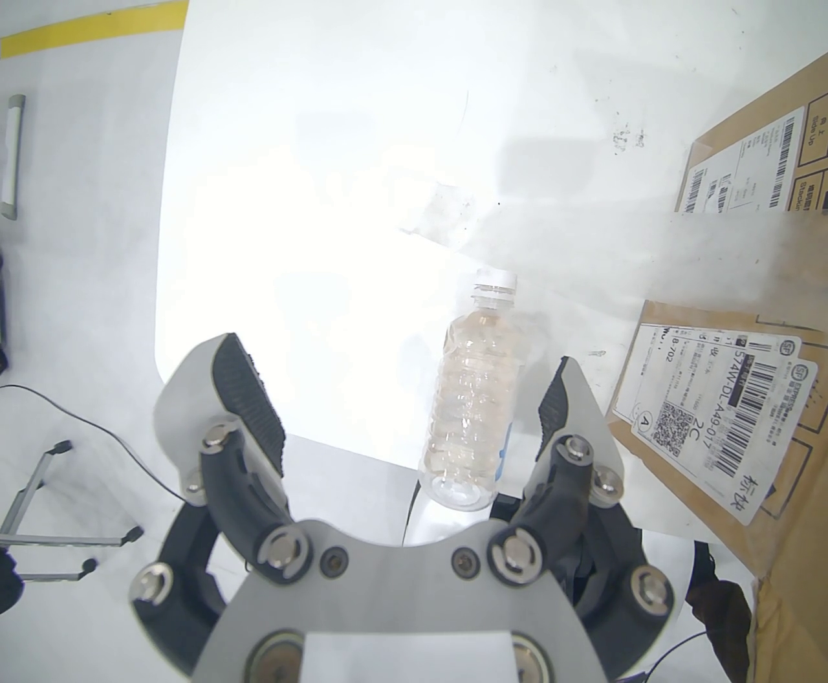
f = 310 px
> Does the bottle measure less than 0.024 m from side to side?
no
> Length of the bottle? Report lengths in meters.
0.180 m
